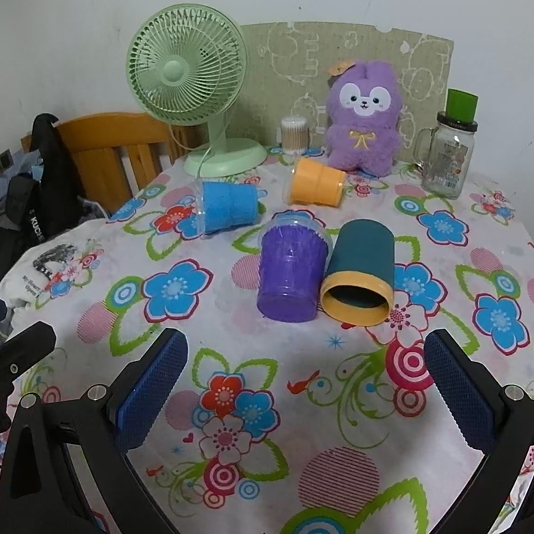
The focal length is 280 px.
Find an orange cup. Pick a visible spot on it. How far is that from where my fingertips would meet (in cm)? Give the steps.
Where the fingertips would meet: pixel (308, 328), depth ≈ 12.9 cm
Orange cup: pixel (316, 181), depth ≈ 38.5 cm
Forward = object depth - fingertip depth = 38.5 - 12.9 = 25.6 cm
Right of the fingertips ≈ 1.3 cm
Down from the fingertips ≈ -13.1 cm
Total distance = √(forward² + right² + down²) = √(25.6² + 1.3² + (-13.1)²) = 28.8 cm
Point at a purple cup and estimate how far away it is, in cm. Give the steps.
Pixel: (290, 271)
Opposite edges: (258, 265), (325, 267)
Size in pixels = √((325 - 258)² + (267 - 265)²) = 67 px
Real size ≈ 6.3 cm
Depth = focal length · real size / size in pixels = 280 · 6.3 / 67 = 26.3 cm
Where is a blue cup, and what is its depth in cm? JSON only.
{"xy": [229, 208], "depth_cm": 34.6}
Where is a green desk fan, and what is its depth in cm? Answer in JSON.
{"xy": [190, 87], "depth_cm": 35.9}
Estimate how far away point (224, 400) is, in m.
0.205
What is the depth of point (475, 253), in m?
0.343
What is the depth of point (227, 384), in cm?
21.6
